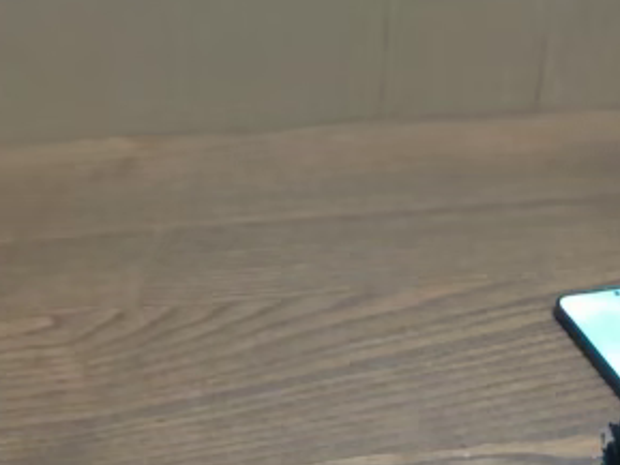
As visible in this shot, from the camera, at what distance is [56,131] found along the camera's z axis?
59.6 centimetres

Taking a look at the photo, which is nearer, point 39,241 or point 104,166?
point 39,241

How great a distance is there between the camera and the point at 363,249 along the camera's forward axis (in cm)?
45.1

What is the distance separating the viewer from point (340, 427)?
0.322 metres

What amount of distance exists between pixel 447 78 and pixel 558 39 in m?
0.104

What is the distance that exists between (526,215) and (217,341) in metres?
0.241

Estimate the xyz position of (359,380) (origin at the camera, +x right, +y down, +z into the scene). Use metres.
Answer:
(0.024, 0.073, 0.349)

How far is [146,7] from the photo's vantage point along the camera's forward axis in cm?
55.7

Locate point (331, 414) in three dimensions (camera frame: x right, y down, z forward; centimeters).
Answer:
(1.0, 8.5, 33.0)

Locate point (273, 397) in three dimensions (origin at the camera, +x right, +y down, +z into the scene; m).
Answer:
(-0.018, 0.079, 0.338)

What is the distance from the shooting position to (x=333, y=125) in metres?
0.624

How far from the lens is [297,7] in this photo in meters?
0.574

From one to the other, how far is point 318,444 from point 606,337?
0.532ft

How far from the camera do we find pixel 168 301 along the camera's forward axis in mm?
403

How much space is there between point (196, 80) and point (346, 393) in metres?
0.346

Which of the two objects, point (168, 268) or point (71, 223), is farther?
point (71, 223)

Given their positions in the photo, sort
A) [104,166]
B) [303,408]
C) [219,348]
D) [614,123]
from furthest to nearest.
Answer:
[614,123], [104,166], [219,348], [303,408]

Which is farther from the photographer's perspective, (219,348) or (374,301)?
(374,301)

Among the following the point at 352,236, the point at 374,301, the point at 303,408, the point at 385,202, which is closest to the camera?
the point at 303,408

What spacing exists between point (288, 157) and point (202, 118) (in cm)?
9.6

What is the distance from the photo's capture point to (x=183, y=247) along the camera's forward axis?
45.3 cm

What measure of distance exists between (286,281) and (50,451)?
0.165 meters

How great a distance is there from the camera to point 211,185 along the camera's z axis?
1.730 ft
